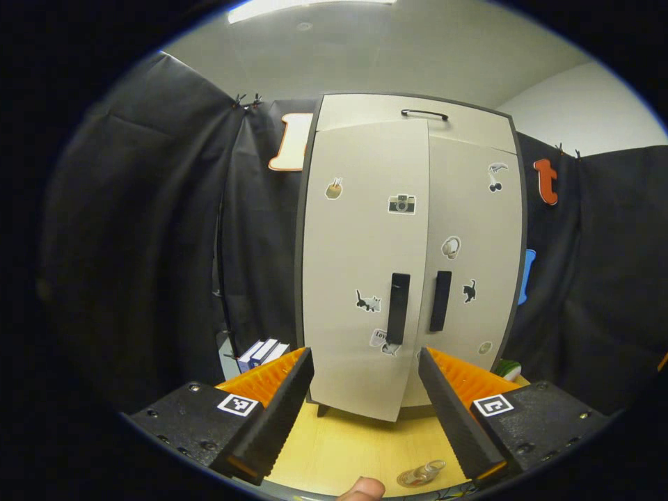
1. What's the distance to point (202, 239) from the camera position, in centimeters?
approximately 72.7cm
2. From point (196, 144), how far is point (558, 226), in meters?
approximately 1.471m
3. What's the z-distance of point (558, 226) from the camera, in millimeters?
approximately 577mm
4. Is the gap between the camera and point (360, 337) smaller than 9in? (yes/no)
no
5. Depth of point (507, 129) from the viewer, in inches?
approximately 13.7in
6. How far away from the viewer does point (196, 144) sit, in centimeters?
approximately 58.4cm
